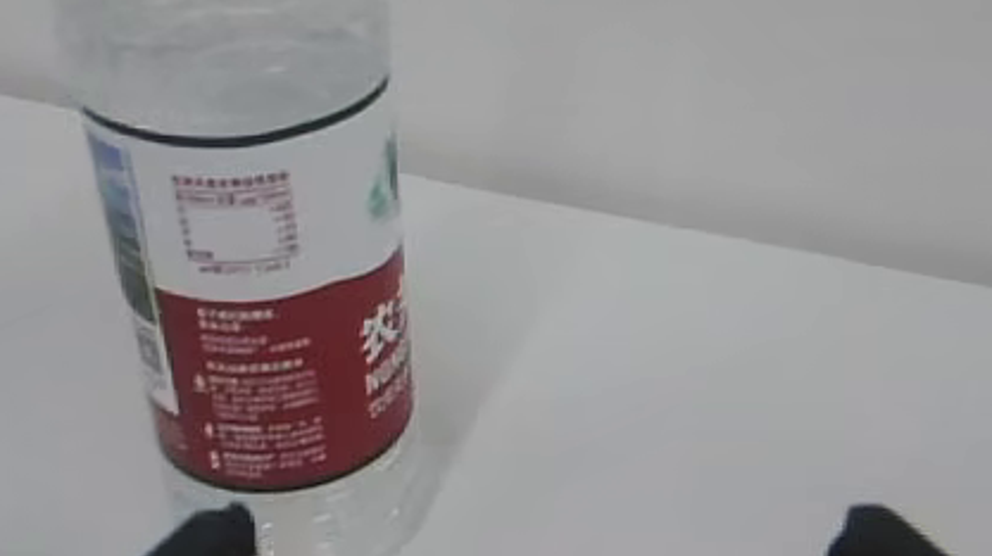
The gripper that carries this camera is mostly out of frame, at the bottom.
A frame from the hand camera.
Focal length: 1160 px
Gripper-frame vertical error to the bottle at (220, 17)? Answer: up: 34 millimeters
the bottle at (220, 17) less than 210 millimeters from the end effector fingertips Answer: yep
